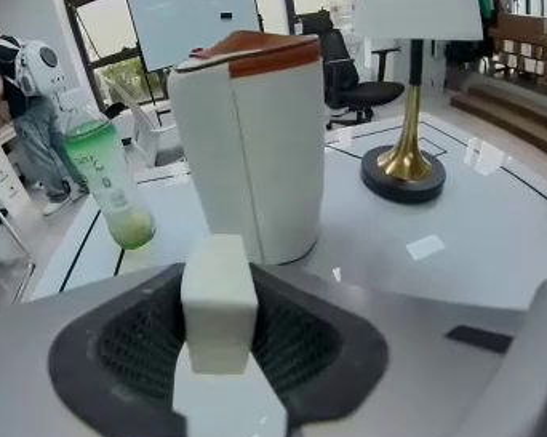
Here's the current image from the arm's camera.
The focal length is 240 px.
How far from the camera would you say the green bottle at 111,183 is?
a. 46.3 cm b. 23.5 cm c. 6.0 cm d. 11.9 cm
b. 23.5 cm
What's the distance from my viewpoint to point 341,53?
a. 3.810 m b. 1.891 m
b. 1.891 m
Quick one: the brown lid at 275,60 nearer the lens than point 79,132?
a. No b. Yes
b. Yes
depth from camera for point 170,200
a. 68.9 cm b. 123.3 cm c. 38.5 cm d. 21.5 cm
c. 38.5 cm
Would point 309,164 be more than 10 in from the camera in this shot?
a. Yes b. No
b. No
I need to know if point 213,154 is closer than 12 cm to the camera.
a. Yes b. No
b. No
